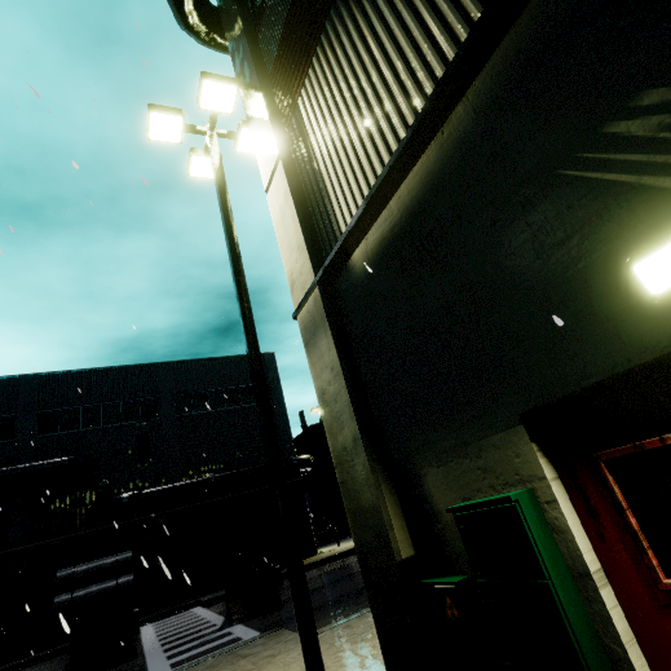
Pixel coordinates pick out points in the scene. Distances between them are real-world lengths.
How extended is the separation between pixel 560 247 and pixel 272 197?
530 centimetres

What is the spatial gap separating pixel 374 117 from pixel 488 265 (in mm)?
2396

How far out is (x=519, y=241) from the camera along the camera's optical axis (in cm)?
302

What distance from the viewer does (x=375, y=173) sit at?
457cm

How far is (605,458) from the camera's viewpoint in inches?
107

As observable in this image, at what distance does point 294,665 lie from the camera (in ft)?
25.0

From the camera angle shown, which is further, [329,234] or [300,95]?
[300,95]

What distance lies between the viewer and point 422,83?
378 centimetres

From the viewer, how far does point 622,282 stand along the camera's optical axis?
243 cm

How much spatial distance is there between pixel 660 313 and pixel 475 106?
211 cm

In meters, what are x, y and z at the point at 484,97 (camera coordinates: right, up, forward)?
(1.19, 1.90, 3.17)

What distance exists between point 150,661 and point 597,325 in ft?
52.3

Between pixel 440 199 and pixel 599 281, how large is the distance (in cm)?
162

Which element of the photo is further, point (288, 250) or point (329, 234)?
point (288, 250)

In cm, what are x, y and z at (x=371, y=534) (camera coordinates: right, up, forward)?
(41, -222, 481)

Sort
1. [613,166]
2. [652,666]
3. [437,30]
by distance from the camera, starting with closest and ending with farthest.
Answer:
[613,166], [652,666], [437,30]

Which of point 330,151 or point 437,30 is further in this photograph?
point 330,151

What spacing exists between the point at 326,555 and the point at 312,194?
25.7 m

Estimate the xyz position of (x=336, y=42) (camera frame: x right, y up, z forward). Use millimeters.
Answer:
(19, 3809, 5122)

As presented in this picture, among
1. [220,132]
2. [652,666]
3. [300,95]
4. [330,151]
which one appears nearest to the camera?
[652,666]

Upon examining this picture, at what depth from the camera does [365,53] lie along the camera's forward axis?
15.0ft

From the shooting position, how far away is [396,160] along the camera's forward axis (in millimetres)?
3842

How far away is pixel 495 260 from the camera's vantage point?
127 inches
